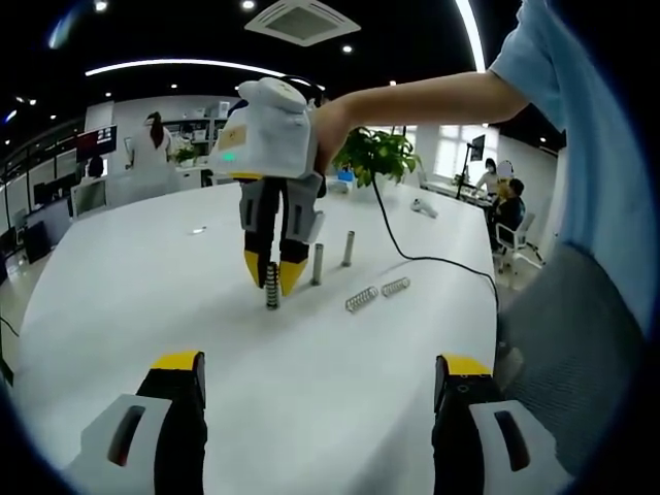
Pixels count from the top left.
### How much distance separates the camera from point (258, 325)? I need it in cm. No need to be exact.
roughly 22 cm

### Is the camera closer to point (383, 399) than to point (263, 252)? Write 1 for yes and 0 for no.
1

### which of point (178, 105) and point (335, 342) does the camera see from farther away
point (178, 105)

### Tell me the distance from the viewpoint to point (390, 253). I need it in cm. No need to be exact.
roughly 42 cm

